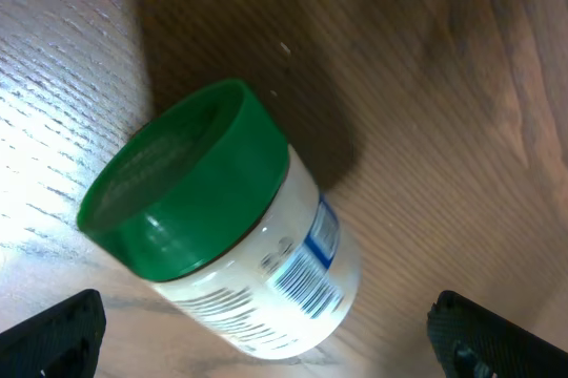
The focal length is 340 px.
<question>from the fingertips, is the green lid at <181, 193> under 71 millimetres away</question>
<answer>Yes.</answer>
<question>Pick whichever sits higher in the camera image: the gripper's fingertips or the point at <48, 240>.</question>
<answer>The point at <48, 240>.</answer>
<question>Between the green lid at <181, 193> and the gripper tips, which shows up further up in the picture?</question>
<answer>The green lid at <181, 193>.</answer>
